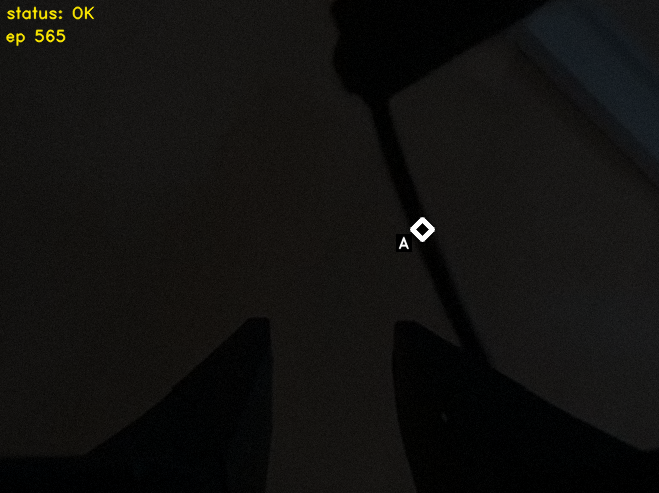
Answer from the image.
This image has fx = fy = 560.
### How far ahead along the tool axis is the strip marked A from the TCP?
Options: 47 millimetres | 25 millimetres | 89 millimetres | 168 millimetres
89 millimetres

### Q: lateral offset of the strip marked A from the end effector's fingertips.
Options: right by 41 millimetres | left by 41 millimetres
right by 41 millimetres

